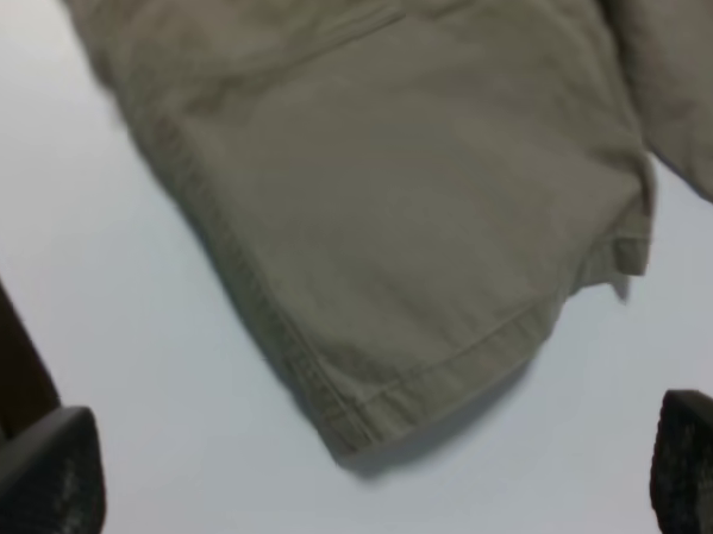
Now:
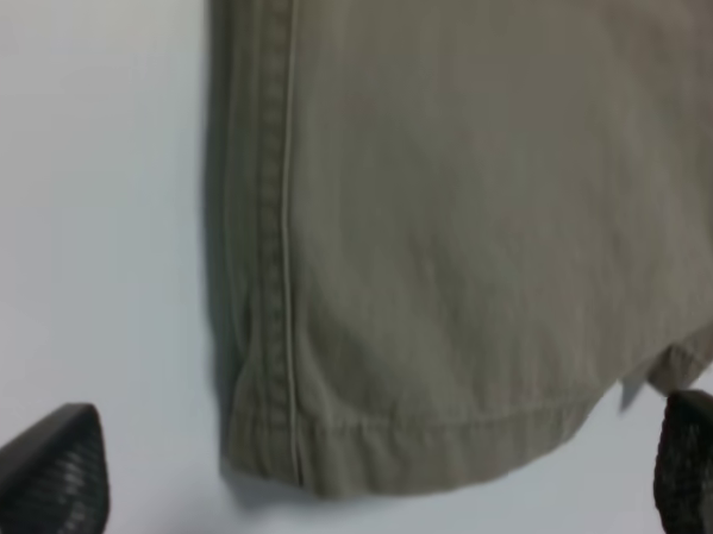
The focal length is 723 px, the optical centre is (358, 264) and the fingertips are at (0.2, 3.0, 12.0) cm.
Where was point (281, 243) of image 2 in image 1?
[279, 318]
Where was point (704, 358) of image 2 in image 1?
[643, 234]
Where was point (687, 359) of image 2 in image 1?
[632, 242]
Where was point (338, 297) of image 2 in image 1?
[328, 328]
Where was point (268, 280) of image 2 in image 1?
[285, 340]
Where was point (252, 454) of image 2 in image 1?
[341, 441]
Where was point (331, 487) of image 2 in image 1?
[384, 432]
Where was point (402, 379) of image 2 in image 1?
[392, 352]
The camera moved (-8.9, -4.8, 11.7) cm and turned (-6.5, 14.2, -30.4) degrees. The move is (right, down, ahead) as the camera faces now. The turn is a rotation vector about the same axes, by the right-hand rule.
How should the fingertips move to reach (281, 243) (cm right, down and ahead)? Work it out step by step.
In image 1: (279, 318)
Lens distortion: small
Corrected for the turn = (279, 318) rotated by (6.5, -14.2, 30.4) degrees = (101, 141)
Disparity in x = 101 - 281 = -180 px
Pixels from centre = 101 - 358 = -257 px
Depth = (focal length × move right - pixels from centre × move ahead) / disparity = (723 × (-8.9) - (-257) × 11.7) / (-180) = (-6434.7 - (-3006.9)) / (-180) = -3427.8 / (-180) = 19.0 cm
Right of the camera = (x - centre x) × depth / focal length = (281 - 358) × 19.0 / 723 = -2.0 cm
Down from the camera = (y - centre y) × depth / focal length = (243 - 264) × 19.0 / 723 = -0.6 cm
From the fingertips = (right, down, depth) - fingertips = (-2.0, -0.6, 19.0) - (0.2, 3.0, 12.0) = (-2.2, -3.6, 7.0) cm
If I closed now, would that point be between the fingertips? no
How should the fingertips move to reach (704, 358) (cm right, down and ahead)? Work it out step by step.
In image 1: (643, 234)
Lens distortion: small
Corrected for the turn = (643, 234) rotated by (6.5, -14.2, 30.4) degrees = (457, 254)
Disparity in x = 457 - 704 = -247 px
Pixels from centre = 457 - 358 = 99 px
Depth = (focal length × move right - pixels from centre × move ahead) / disparity = (723 × (-8.9) - 99 × 11.7) / (-247) = (-6434.7 - 1158.3) / (-247) = -7593 / (-247) = 30.7 cm
Right of the camera ≈ 14.5 cm
Down from the camera ≈ 3.9 cm
From the fingertips = (right, down, depth) - fingertips = (14.5, 3.9, 30.7) - (0.2, 3.0, 12.0) = (14.3, 0.9, 18.7) cm
If I closed now, would that point be between the fingertips? no
